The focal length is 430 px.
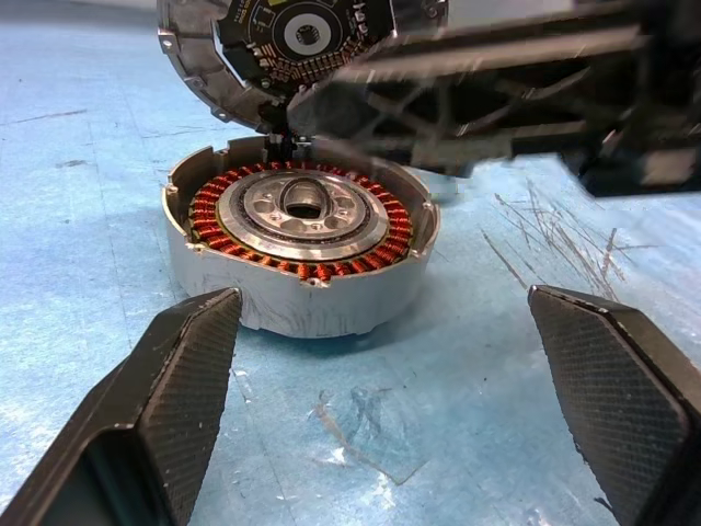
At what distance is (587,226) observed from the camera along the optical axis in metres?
0.238

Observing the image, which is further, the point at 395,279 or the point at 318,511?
the point at 395,279

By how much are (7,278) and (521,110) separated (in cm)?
16.3

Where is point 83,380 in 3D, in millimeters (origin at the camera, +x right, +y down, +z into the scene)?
(-74, 32, 119)

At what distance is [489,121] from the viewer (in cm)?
9.5

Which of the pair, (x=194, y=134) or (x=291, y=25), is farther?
(x=194, y=134)

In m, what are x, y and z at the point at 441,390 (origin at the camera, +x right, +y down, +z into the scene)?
(0.029, 0.040, 0.136)

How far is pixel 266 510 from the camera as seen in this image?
0.100 m

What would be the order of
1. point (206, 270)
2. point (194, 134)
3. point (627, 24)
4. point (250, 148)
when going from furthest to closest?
point (194, 134) > point (250, 148) > point (206, 270) > point (627, 24)

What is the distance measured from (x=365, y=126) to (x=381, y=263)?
0.160 feet

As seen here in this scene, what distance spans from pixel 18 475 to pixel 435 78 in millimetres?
126

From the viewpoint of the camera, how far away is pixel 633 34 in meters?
0.084

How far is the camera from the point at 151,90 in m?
0.300

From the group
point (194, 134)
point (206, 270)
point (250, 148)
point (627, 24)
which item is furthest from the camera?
point (194, 134)

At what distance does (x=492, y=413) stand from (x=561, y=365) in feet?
0.154

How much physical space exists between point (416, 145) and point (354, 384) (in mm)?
72

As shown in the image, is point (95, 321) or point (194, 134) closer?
point (95, 321)

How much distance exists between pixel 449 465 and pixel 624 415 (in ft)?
0.194

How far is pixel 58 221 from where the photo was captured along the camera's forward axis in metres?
0.170

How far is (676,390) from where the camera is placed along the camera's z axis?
6.0 centimetres

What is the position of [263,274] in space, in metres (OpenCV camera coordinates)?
(-0.025, 0.003, 0.123)

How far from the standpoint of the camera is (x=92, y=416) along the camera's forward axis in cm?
5.9

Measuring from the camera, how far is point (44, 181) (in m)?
0.191
